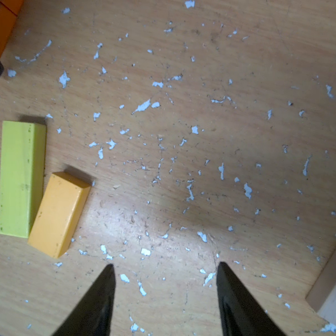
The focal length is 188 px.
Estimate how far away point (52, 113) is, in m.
0.16
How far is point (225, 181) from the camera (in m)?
0.15
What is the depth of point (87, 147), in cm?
16.1
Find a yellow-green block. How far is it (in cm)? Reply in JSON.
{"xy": [22, 178], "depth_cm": 15.4}
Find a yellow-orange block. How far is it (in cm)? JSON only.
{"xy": [60, 214], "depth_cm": 15.1}
